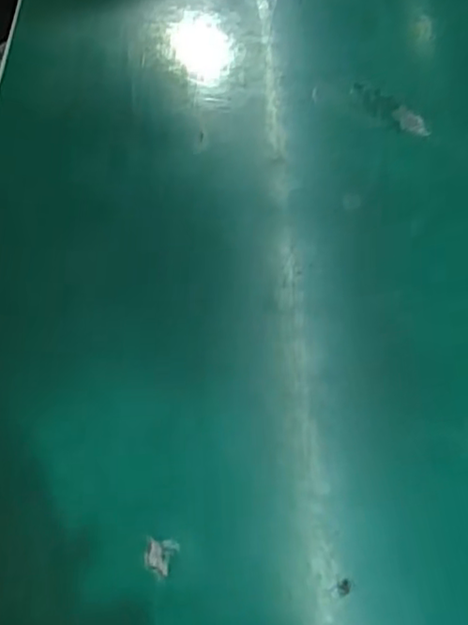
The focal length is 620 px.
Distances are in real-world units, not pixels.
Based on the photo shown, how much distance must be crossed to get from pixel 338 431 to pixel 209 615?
6.1 centimetres

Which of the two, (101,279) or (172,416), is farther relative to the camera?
(101,279)

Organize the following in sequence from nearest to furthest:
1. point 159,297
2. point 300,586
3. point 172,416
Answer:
point 300,586 < point 172,416 < point 159,297

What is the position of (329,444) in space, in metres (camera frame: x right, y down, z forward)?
(0.028, 0.038, 0.186)

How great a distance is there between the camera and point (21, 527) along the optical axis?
17.6 cm

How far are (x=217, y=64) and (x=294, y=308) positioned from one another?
123 millimetres

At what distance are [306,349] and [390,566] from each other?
6.5 cm

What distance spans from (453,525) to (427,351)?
5.1 centimetres

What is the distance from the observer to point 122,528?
0.175 meters

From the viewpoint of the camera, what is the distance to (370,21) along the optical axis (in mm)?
278

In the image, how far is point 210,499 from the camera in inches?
7.07

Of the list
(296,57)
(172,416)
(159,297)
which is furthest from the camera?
(296,57)

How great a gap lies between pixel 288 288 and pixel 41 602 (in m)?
0.118

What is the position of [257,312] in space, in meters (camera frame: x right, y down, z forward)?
(0.008, 0.000, 0.210)

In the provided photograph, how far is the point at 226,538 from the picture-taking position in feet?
0.571

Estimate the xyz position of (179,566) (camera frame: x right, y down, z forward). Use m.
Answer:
(-0.015, 0.067, 0.171)

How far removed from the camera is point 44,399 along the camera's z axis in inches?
7.74

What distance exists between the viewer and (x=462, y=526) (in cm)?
17.4

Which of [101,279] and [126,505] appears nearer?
[126,505]

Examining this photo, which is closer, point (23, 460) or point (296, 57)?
point (23, 460)

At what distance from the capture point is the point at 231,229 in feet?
0.733

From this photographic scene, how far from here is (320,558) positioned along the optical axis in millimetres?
171

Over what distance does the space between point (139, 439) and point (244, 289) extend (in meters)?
0.061
